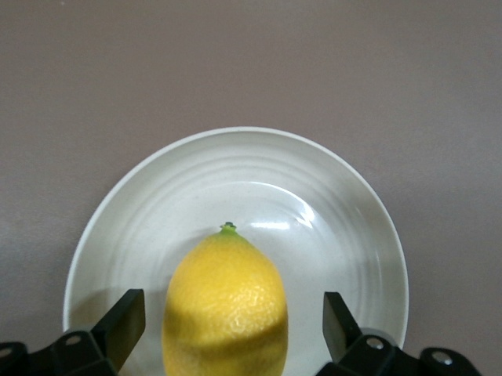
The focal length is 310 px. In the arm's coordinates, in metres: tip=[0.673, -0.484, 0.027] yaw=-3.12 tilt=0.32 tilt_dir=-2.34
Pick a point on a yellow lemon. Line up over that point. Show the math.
Yellow lemon: pixel (226, 310)
Going straight down, the gripper lands at: (234, 306)
Offset right in the picture ~ -0.010 m
Offset up in the picture ~ 0.006 m
Picture right, in the arm's axes = (cos(yaw), sin(yaw)) = (cos(-3.12), sin(-3.12)) = (-1.000, -0.022)
Picture up, in the arm's axes = (-sin(yaw), cos(yaw)) = (0.022, -1.000)
Move = offset right * picture right + offset up * picture up = -0.010 * (-1.000, -0.022) + 0.006 * (0.022, -1.000) = (0.010, -0.006) m
Target = tip + move = (0.673, -0.484) + (0.010, -0.006) = (0.683, -0.490) m
Length of the move = sqrt(0.010**2 + (-0.006)**2) = 0.012 m
Lined up before the move (within 0.02 m)? 0.012 < 0.02, so yes
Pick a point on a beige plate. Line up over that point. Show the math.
Beige plate: pixel (361, 236)
Going straight down, the gripper lands at: (234, 306)
Offset right in the picture ~ 0.086 m
Offset up in the picture ~ 0.035 m
Picture right, in the arm's axes = (cos(yaw), sin(yaw)) = (cos(-3.12), sin(-3.12)) = (-1.000, -0.022)
Picture up, in the arm's axes = (-sin(yaw), cos(yaw)) = (0.022, -1.000)
Move = offset right * picture right + offset up * picture up = 0.086 * (-1.000, -0.022) + 0.035 * (0.022, -1.000) = (-0.085, -0.037) m
Target = tip + move = (0.673, -0.484) + (-0.085, -0.037) = (0.588, -0.521) m
Length of the move = sqrt((-0.085)**2 + (-0.037)**2) = 0.093 m
Lined up before the move (within 0.02 m)? 0.093 >= 0.02, so no
